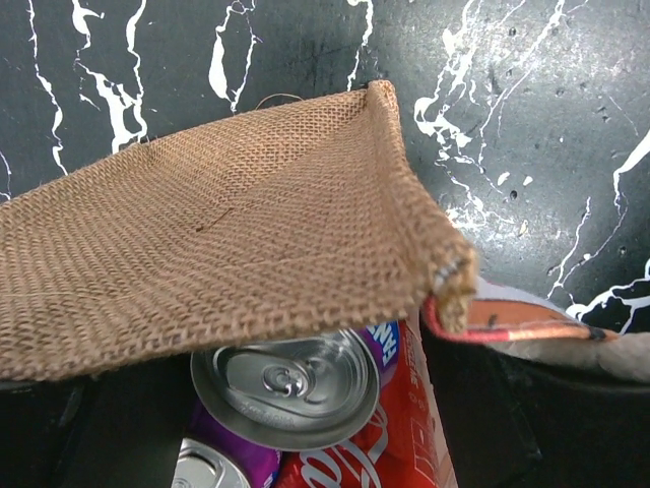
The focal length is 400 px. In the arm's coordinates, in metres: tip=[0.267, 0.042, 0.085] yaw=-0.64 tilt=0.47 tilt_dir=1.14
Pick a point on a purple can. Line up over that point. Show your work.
Purple can: pixel (258, 462)
Going straight down, the gripper lands at: (312, 297)
Offset right in the picture: about -0.013 m
Offset up in the picture: about -0.041 m
Picture right, in the arm's axes = (cos(yaw), sin(yaw)) = (cos(-0.64), sin(-0.64)) = (0.802, -0.597)
Picture up, in the arm's axes = (-sin(yaw), cos(yaw)) = (0.597, 0.802)
Move = offset right * picture right + offset up * picture up = -0.013 * (0.802, -0.597) + (-0.041) * (0.597, 0.802) = (-0.035, -0.025) m
Goal = tip + move = (0.267, 0.042) + (-0.035, -0.025) = (0.232, 0.017) m
Distance to move = sqrt((-0.035)^2 + (-0.025)^2) = 0.043 m
Lined up before moving (within 0.02 m)? 0.043 >= 0.02, so no
